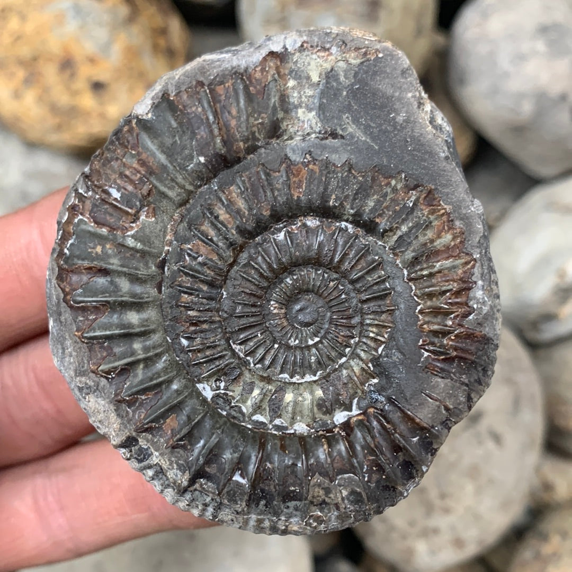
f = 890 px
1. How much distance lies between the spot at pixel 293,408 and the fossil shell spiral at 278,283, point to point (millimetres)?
It's about 17mm.
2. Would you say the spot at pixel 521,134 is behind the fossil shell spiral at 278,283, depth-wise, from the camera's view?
yes
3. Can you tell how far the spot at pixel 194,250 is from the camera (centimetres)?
I'd estimate 12.0cm.
